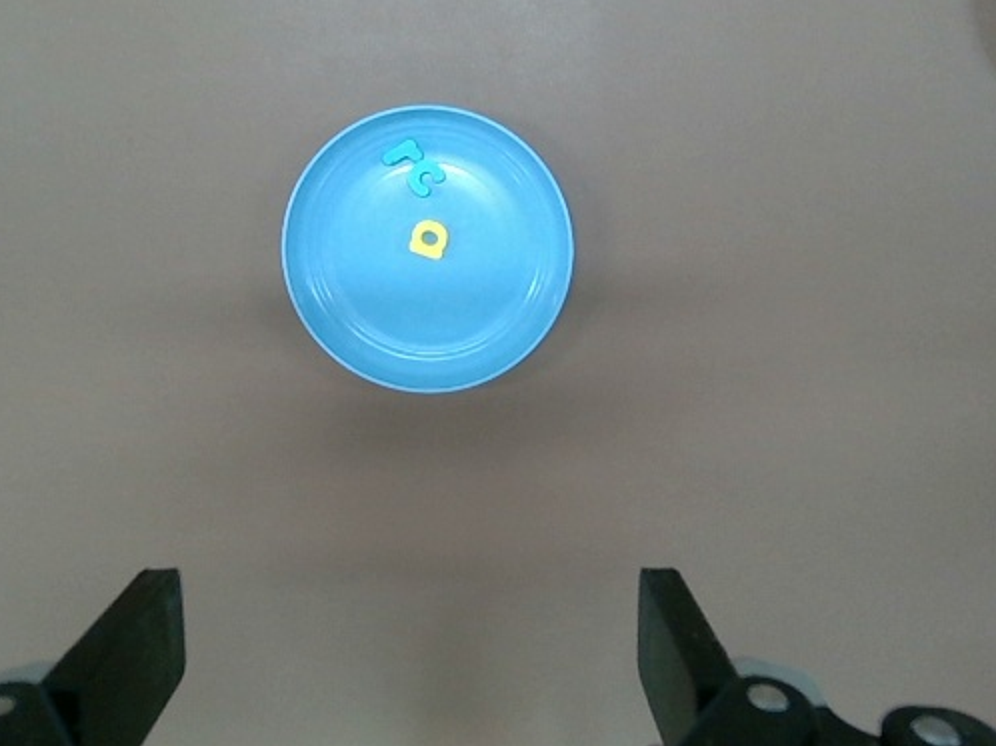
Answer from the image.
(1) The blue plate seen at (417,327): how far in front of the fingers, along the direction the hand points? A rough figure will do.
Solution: Approx. 39 centimetres.
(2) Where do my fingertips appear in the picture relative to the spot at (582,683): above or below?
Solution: Above.
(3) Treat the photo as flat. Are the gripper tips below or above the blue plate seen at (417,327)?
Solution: Below.
